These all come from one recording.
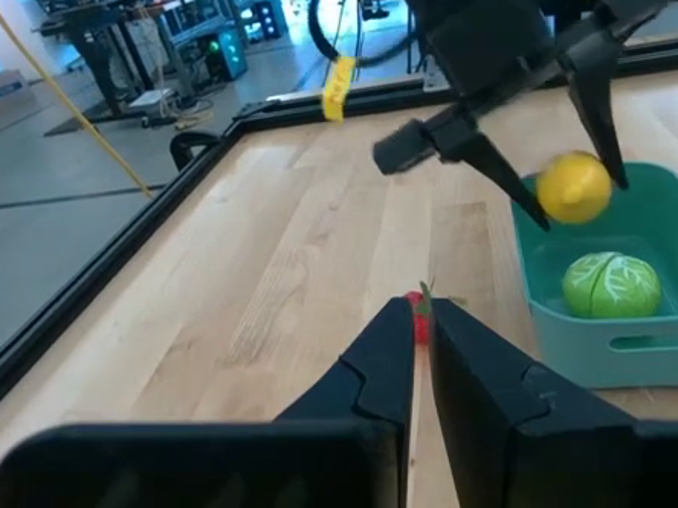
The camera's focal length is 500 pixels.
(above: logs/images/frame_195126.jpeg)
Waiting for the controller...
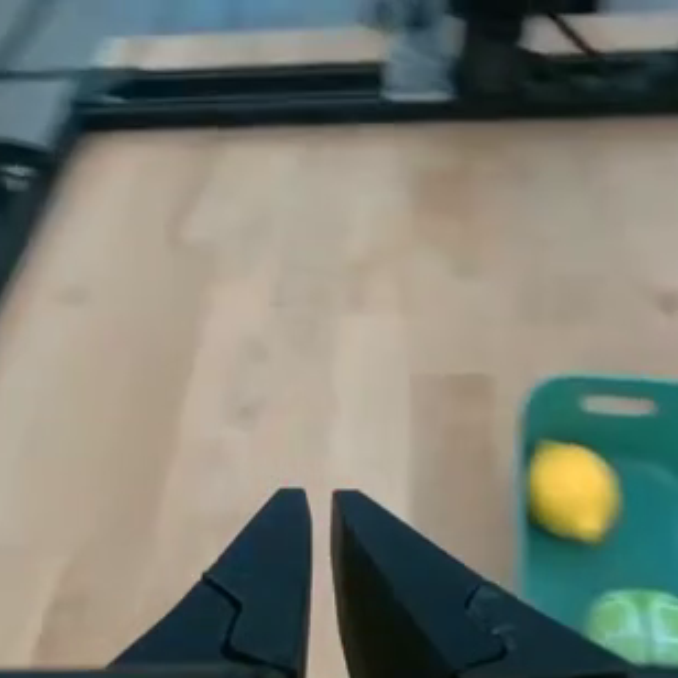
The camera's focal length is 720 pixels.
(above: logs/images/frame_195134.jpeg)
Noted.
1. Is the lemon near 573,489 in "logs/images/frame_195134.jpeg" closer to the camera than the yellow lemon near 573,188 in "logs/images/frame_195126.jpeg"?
No.
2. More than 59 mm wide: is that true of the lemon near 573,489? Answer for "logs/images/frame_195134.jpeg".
No.
